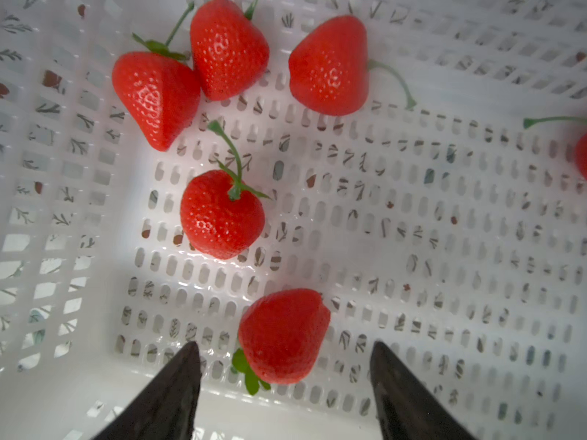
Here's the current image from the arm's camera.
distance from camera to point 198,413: 0.082 m
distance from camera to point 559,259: 0.141 m
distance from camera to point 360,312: 0.143 m
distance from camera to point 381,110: 0.143 m
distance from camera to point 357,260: 0.142 m
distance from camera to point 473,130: 0.140 m
